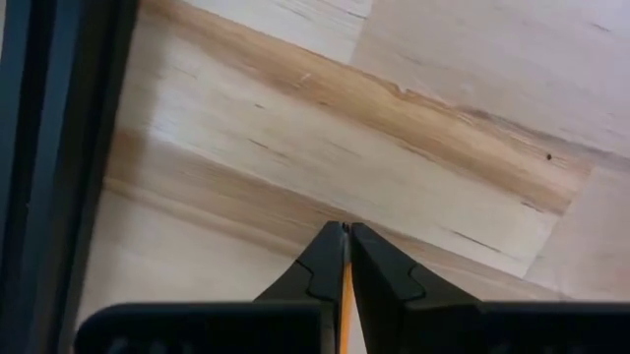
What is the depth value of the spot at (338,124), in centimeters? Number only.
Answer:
11.6
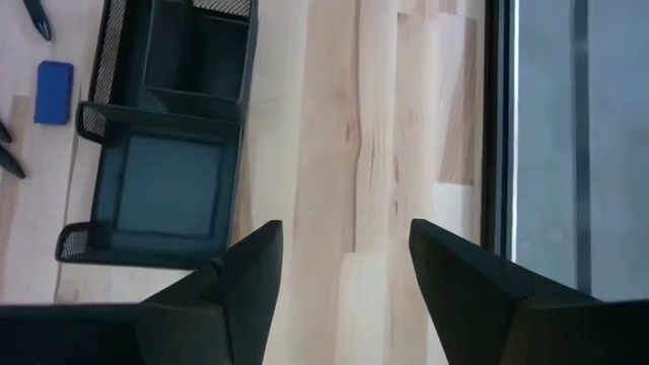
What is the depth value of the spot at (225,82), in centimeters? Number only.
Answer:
27.6
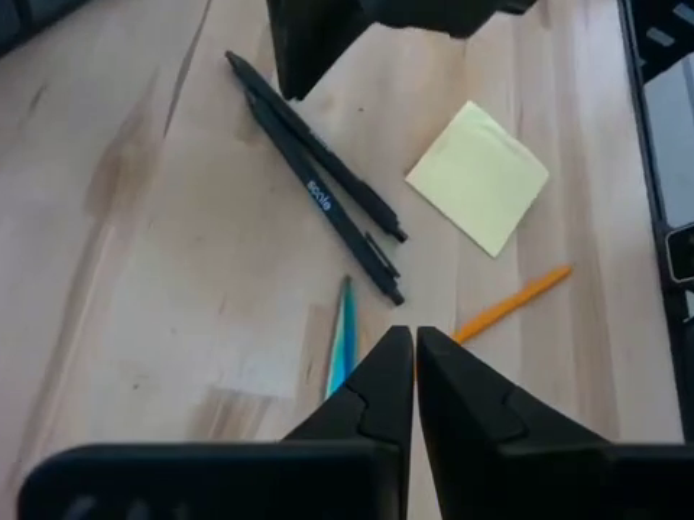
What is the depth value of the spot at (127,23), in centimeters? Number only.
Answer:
25.3
